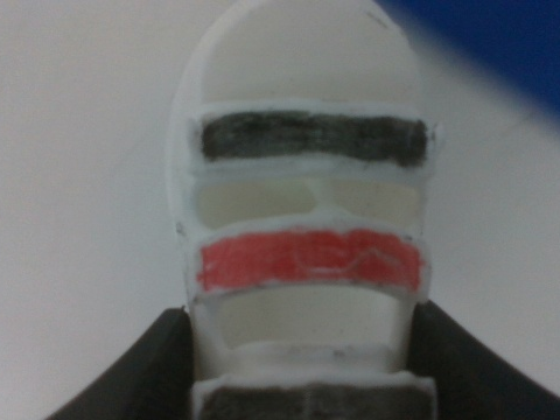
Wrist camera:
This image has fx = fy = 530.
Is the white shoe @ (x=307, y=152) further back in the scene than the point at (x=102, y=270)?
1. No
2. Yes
1

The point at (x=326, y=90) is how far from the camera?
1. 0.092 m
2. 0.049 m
1

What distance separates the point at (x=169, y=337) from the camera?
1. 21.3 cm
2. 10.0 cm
2

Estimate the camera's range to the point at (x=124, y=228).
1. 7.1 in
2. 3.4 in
1

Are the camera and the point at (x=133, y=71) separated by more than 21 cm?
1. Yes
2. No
2

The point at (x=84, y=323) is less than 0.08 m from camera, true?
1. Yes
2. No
2

